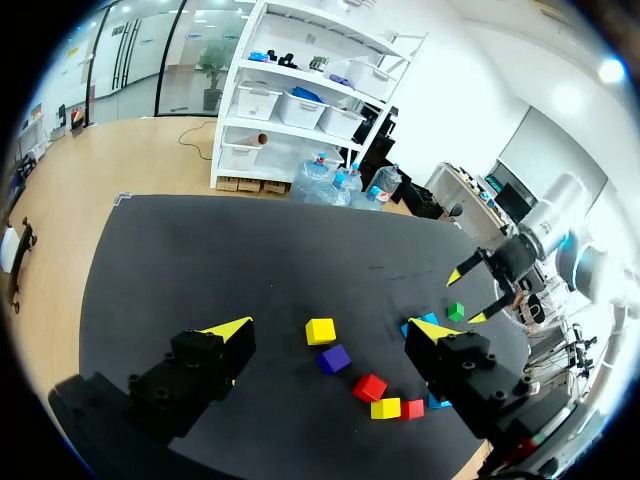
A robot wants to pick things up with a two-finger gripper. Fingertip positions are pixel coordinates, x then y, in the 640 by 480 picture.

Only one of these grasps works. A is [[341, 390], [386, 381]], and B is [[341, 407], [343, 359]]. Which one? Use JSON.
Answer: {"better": "A", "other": "misses"}

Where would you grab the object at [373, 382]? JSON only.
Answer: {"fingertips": [[347, 408], [382, 373]]}

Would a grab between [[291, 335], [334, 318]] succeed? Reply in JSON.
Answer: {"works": true}

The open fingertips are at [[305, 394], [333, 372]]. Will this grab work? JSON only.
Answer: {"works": false, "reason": "finger_hits_object"}

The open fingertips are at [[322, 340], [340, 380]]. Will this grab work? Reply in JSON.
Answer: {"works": false, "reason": "blocked"}

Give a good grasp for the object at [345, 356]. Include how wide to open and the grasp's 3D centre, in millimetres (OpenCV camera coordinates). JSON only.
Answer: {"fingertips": [[308, 373], [348, 347]], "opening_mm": 73, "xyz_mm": [0, 157, 256]}

